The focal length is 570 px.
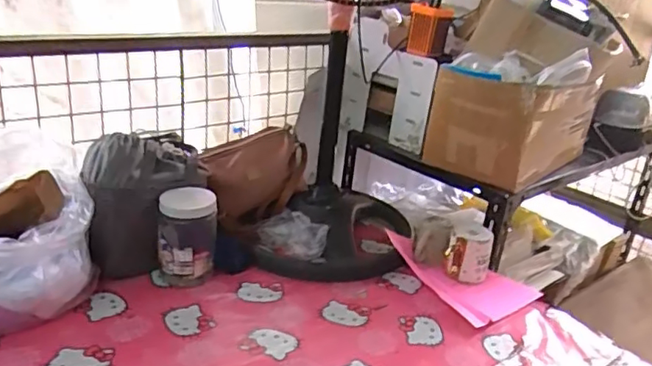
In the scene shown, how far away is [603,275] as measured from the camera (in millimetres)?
1602

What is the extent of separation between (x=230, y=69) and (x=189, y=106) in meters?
0.125

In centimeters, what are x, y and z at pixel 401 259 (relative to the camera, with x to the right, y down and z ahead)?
(15.0, 15.2, 114.0)

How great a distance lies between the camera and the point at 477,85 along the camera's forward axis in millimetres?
1091

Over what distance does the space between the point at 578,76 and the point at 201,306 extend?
79.9 cm

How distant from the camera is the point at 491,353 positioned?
91.6 cm

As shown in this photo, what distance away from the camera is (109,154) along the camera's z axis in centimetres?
97.9

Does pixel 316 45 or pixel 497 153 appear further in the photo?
pixel 316 45

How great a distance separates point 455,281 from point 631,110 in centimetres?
72.3

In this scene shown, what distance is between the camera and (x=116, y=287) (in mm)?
1007

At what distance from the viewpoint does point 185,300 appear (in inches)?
38.58

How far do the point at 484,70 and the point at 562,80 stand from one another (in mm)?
144

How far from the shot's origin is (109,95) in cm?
109.4

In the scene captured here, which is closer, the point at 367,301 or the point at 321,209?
the point at 367,301

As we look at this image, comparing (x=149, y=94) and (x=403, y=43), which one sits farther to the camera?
(x=403, y=43)

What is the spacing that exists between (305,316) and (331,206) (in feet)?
1.003

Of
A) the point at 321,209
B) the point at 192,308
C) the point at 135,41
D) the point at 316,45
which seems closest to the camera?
the point at 192,308

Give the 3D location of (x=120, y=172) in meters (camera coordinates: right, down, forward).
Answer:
(-0.347, -0.018, 0.973)

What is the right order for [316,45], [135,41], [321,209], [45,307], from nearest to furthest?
[45,307] < [135,41] < [321,209] < [316,45]

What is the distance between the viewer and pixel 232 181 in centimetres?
118.0

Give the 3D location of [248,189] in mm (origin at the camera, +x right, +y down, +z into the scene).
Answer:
(-160, 13, 1184)

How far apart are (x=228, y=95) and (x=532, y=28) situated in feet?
2.123

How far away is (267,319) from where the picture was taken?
951 mm
